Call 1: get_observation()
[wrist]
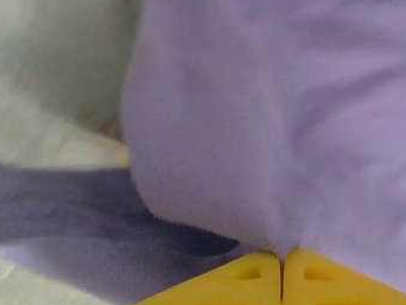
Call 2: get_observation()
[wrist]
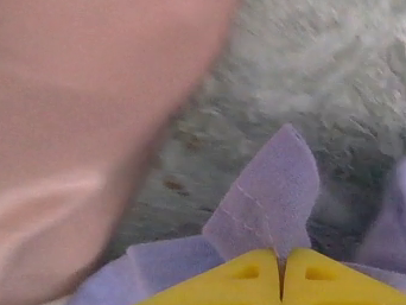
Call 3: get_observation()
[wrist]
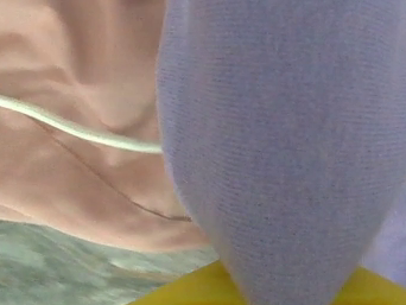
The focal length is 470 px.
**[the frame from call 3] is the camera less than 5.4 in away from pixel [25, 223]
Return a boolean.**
False

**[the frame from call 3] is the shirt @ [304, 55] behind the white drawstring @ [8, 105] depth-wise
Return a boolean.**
False

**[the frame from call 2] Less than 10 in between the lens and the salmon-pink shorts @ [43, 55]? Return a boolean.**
True

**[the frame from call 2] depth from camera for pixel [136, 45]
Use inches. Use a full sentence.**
Pixel [136, 45] has a depth from the camera of 6.5 in.

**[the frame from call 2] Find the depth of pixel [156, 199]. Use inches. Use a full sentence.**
The camera sees pixel [156, 199] at a depth of 8.1 in.

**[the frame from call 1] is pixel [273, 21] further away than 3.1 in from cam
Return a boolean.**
True

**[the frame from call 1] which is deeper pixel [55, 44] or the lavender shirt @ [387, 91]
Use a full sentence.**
Measured from the camera, the farther of pixel [55, 44] and the lavender shirt @ [387, 91] is the lavender shirt @ [387, 91].

